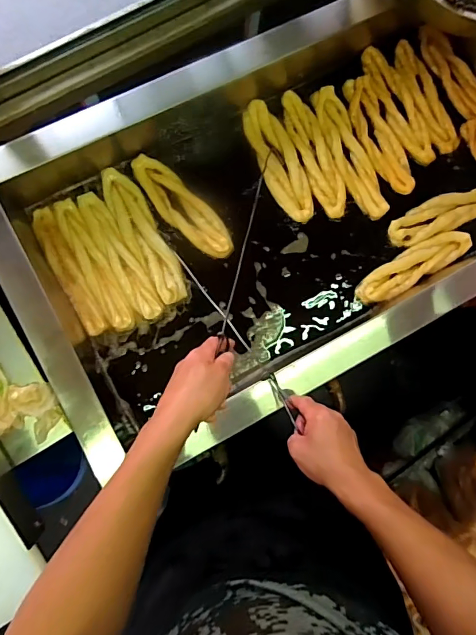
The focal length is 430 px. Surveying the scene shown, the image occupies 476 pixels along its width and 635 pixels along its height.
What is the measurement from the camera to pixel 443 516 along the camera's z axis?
3.671 ft

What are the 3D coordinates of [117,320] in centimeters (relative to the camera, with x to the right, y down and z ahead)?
(-21.3, 0.1, 78.3)

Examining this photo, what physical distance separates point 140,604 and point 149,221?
1.917 ft

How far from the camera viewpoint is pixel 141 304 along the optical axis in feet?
2.575

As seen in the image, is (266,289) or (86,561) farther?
(266,289)

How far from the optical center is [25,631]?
0.335 m

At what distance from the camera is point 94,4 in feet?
6.294

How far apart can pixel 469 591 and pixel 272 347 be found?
18.19 inches

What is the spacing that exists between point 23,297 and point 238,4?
673mm

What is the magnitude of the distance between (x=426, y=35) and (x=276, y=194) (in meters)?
0.451

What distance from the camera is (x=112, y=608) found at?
366mm

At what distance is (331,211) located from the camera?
2.661 ft

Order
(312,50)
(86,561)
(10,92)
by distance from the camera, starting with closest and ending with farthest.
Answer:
1. (86,561)
2. (10,92)
3. (312,50)

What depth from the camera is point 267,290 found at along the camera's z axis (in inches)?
31.75

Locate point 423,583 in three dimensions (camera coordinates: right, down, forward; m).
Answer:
(0.179, 0.253, 0.428)

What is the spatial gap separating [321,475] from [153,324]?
41.2 centimetres

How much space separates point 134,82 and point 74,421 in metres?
0.667

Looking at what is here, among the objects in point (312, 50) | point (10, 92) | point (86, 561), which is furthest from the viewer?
point (312, 50)

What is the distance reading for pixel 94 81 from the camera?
0.781 m

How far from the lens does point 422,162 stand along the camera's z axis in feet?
2.663

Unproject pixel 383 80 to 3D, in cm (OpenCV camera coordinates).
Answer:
(28.9, -47.1, 81.9)

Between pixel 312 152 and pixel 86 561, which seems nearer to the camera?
pixel 86 561
